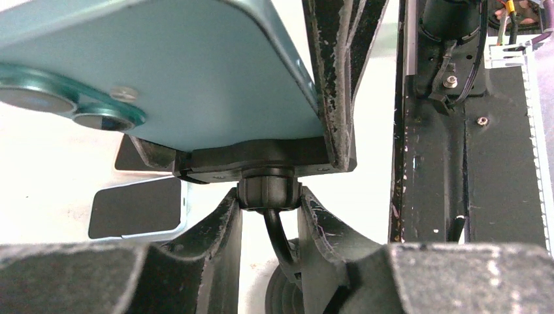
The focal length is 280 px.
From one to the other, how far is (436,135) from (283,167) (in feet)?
0.853

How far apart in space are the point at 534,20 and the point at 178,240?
44.4 centimetres

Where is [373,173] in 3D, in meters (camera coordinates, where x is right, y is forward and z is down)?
(0.107, 0.319, 0.018)

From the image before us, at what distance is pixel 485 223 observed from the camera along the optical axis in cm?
26.7

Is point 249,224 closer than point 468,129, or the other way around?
point 249,224

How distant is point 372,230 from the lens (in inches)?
11.74

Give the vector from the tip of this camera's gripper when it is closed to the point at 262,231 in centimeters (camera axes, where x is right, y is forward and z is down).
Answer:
(-1.7, 17.9, 6.9)

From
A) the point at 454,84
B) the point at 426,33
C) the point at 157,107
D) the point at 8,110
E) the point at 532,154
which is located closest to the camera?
the point at 157,107

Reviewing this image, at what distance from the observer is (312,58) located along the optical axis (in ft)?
0.258

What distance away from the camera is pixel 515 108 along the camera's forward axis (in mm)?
295

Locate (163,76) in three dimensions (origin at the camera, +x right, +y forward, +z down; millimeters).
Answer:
(-28, 67, -19)

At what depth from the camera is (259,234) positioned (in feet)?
1.075

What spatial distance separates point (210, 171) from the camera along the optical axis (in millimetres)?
124

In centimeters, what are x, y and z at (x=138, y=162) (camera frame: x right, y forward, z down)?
(-20.4, 40.4, 0.7)

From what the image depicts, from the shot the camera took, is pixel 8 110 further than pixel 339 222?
Yes

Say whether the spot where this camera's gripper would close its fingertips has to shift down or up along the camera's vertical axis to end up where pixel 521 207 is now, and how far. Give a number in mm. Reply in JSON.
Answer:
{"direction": "down", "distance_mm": 30}

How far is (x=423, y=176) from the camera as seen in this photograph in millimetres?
300

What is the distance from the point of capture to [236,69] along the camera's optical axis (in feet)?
0.216

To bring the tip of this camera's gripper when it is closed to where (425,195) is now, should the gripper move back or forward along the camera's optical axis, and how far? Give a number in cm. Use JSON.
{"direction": "forward", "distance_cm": 14.3}

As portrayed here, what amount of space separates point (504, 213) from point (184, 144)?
30.1 centimetres

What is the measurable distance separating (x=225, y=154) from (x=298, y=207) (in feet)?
0.131

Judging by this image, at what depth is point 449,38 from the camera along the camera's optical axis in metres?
0.328

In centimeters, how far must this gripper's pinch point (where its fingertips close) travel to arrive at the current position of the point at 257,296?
20.6

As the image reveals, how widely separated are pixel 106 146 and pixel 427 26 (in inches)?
19.28

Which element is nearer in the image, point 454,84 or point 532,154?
point 532,154

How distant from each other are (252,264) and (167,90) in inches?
11.07

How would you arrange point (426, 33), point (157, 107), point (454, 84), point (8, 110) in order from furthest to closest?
point (8, 110) > point (426, 33) > point (454, 84) > point (157, 107)
